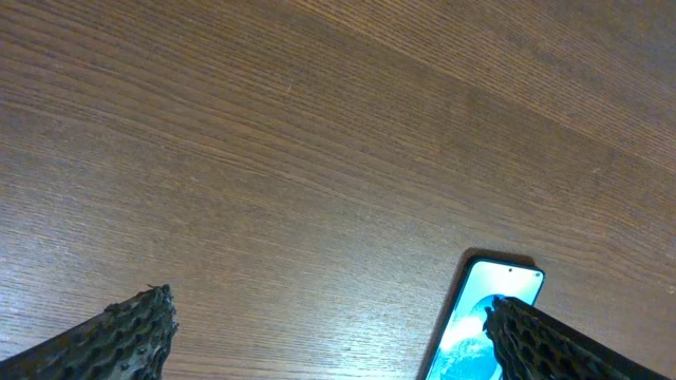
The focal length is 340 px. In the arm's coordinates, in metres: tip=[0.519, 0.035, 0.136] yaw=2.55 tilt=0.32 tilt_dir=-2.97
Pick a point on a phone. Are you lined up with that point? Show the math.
Phone: at (463, 360)
Spot straight below the gripper: (287, 190)
Gap right in the image ≈ 0.149 m
Gap up in the image ≈ -0.161 m
Image right, in the arm's axes = (cos(yaw), sin(yaw)) = (cos(2.55), sin(2.55)) = (-0.830, 0.558)
Image up, in the arm's axes = (-sin(yaw), cos(yaw)) = (-0.558, -0.830)
Move = gap right * image right + gap up * image up = 0.149 * (-0.830, 0.558) + (-0.161) * (-0.558, -0.830) = (-0.034, 0.217) m
Target = tip + move = (0.519, 0.035) + (-0.034, 0.217) = (0.485, 0.252) m
Distance to move = sqrt((-0.034)^2 + 0.217^2) = 0.220 m
Lined up (within 0.02 m)? 0.220 >= 0.02, so no
